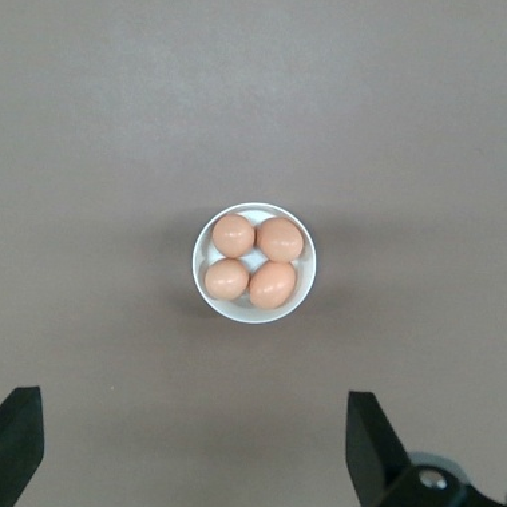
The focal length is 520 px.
Q1. Tell me which way, left or right, the TCP should go for the white bowl at (240,311).
A1. Should be right.

Q2. Tell me which way, left or right, the TCP should go for the topmost egg at (232,232).
A2. Should be right.

Q3. With 0.2 m more along my pointing direction, would I still be short of the topmost egg at (232,232)?
A3. yes

